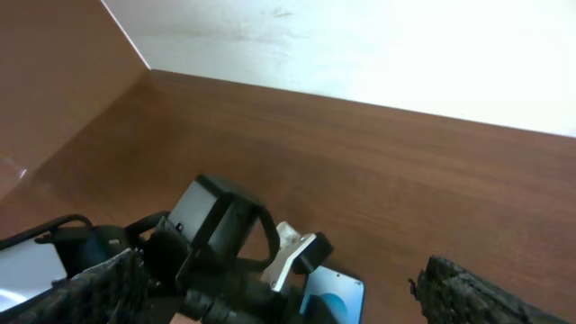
(1) What's the distance from my viewpoint to pixel x=520, y=153 (cm)?
Solution: 43.2 cm
(2) Guess how far pixel x=442, y=111 is from the lens. In cm, please.
Solution: 50.3 cm
(3) What depth would a depth sensor at the camera report for pixel x=414, y=166 (cm)?
Solution: 46.2 cm
(4) How far from pixel x=554, y=132 is pixel x=520, y=153 (cm)?
Solution: 6.4 cm
(5) Could you estimate how far pixel x=429, y=182 is from the camera (cm)?
Solution: 43.7 cm
